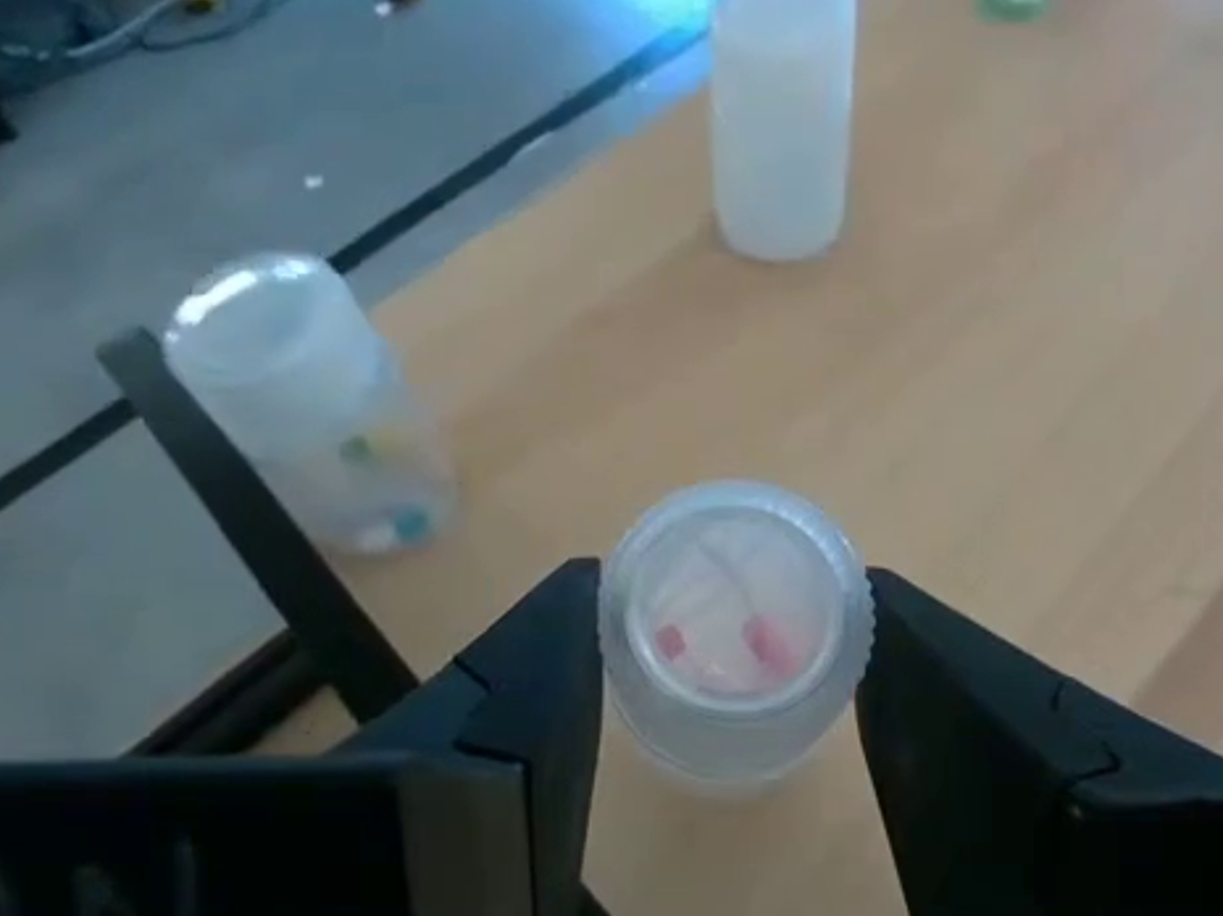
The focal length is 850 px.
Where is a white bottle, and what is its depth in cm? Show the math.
Location: (798, 69)
Edge pixels: (711, 119), (848, 119)
Size in the image = 848 − 711 = 137 px
Real size ≈ 3.1 cm
Depth = focal length × real size ÷ size in the image = 850 × 3.1 ÷ 137 = 19.2 cm
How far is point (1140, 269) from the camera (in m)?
0.207
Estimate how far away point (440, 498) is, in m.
0.186
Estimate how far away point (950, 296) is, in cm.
20.9
